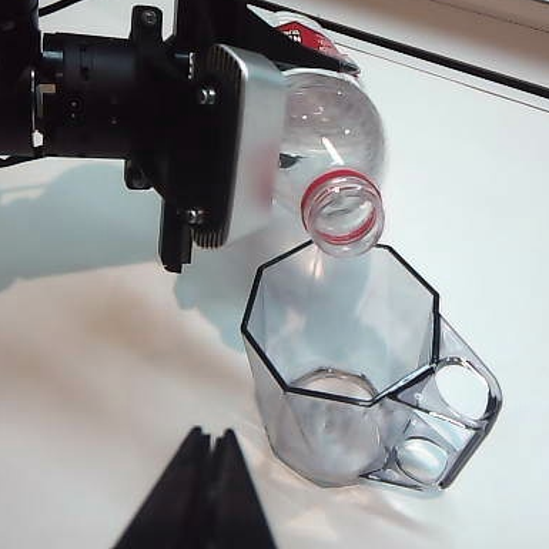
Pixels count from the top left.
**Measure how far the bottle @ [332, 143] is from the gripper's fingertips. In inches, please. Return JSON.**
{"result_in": 7.6}

